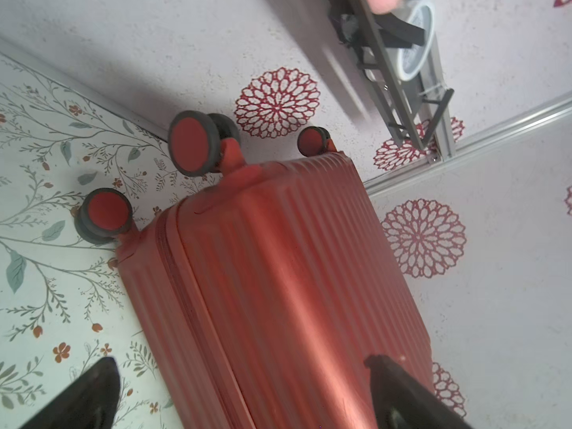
**Question:** Nearer to camera: pixel <65, 417>, or pixel <116, 242>?
**Answer:** pixel <65, 417>

**Question:** Depth to the suitcase at <281, 291>, please. I need it in cm. Number only.
**Answer:** 21.5

**Question:** what is distance of pixel <410, 201> to the camera
I need it in cm. Number only.
**Answer:** 81.7

**Question:** Tell me how far into the scene pixel <221, 99> sits, measured from the camera. I need it in cm. Number only.
**Answer:** 47.0

**Question:** What depth does the camera see pixel <449, 394> at in cm? Number only.
**Answer:** 67.9

**Question:** How far is pixel <239, 155> to the suitcase at <281, 291> in cm? Number only.
**Answer:** 11.4

**Question:** does pixel <239, 155> sit further than 10cm away from the lens
(yes/no)
**Answer:** yes

**Question:** the depth at pixel <480, 194> in cm? Number only.
**Answer:** 73.4

